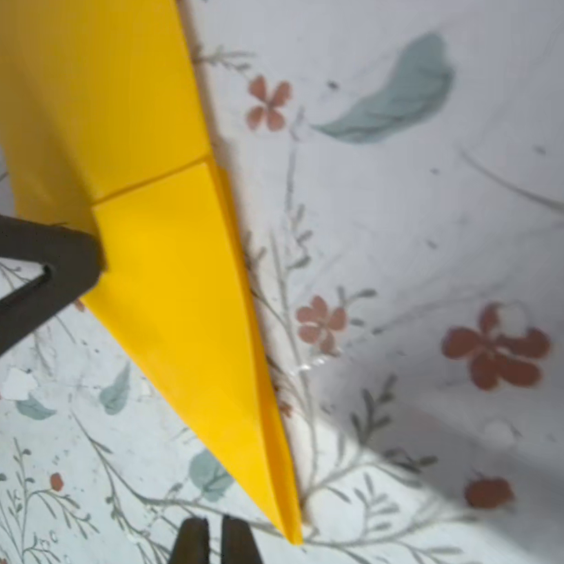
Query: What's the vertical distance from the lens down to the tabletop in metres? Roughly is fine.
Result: Roughly 0.10 metres.
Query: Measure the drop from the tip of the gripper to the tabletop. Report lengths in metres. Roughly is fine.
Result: Roughly 0.04 metres.
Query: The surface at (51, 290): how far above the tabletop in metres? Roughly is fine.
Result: Roughly 0.02 metres.
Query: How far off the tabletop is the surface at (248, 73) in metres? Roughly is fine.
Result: Roughly 0.00 metres.
